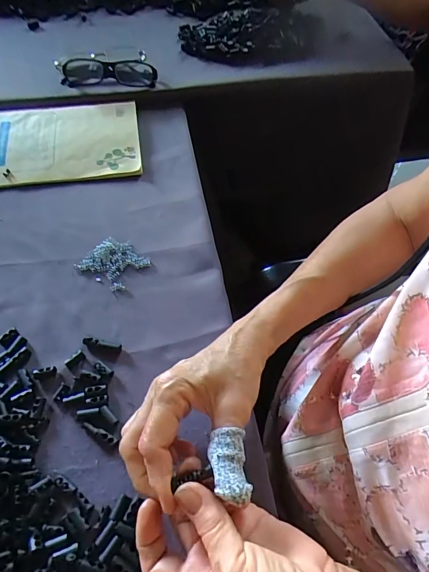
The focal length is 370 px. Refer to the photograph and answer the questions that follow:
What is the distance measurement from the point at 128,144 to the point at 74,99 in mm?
128

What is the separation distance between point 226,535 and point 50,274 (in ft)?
0.995

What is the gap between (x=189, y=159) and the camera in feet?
1.627

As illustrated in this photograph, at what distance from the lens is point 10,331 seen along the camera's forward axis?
35.1cm

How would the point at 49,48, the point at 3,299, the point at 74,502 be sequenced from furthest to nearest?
the point at 49,48, the point at 3,299, the point at 74,502

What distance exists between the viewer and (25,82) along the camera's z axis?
71.6 centimetres

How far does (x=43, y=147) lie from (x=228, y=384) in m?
0.418

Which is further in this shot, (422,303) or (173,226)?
(173,226)

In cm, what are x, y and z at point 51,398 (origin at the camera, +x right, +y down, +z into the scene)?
(-14.2, 9.8, 32.3)

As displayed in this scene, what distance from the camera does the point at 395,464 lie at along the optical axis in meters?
0.239

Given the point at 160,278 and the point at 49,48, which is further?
the point at 49,48

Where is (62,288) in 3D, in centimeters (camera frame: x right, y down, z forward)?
(-15.8, 0.3, 38.7)

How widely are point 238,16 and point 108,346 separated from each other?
0.621 meters

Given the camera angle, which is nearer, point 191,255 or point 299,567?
point 299,567

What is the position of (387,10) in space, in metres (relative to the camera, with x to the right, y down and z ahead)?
(0.307, -0.491, 0.663)

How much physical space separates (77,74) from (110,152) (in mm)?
166

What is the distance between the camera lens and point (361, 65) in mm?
673

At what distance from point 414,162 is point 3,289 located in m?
0.901

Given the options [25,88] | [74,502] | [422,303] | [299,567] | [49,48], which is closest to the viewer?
[299,567]

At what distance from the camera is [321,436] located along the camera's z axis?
0.309 metres

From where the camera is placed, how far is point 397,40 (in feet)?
2.356

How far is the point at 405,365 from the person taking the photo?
24.6 centimetres

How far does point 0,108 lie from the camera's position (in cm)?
52.7
